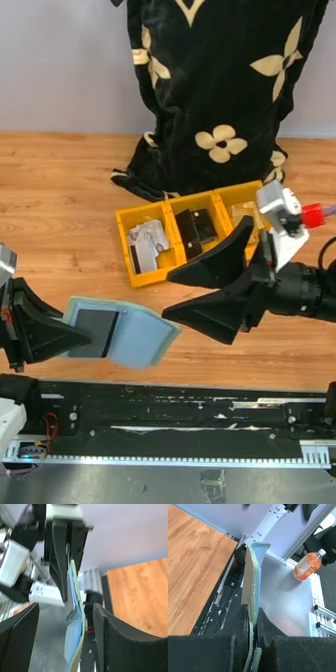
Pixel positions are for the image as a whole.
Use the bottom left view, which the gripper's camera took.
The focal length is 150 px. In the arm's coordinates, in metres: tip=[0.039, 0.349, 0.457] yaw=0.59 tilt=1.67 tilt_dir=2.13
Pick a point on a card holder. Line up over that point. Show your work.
Card holder: at (75, 619)
Spot straight below the gripper: (77, 628)
Error right in the picture: about -0.004 m
Error up in the picture: about 0.017 m
Picture right, in the arm's axes = (cos(yaw), sin(yaw)) = (cos(0.59), sin(0.59)) = (0.831, 0.556)
Picture up, in the arm's axes = (-sin(yaw), cos(yaw)) = (-0.556, 0.831)
Move = error right * picture right + error up * picture up = -0.004 * (0.831, 0.556) + 0.017 * (-0.556, 0.831) = (-0.013, 0.012) m
New position = tip + move = (0.039, 0.349) + (-0.013, 0.012) = (0.026, 0.361) m
Distance to move = sqrt((-0.013)^2 + 0.012^2) = 0.018 m
Lined up before moving (within 0.02 m)? 0.018 < 0.02, so yes
